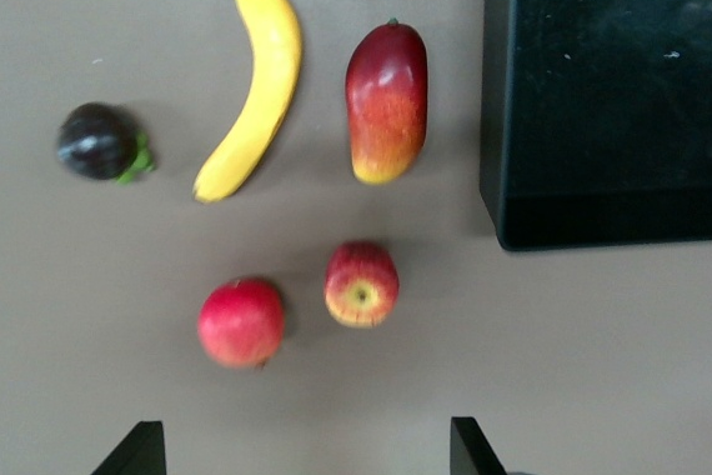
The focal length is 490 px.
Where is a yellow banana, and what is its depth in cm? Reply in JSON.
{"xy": [266, 10], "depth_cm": 35.2}
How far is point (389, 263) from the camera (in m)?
0.418
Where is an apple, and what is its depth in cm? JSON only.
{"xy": [360, 288], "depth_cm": 41.0}
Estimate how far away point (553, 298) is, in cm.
47.5
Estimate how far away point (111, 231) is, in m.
0.456
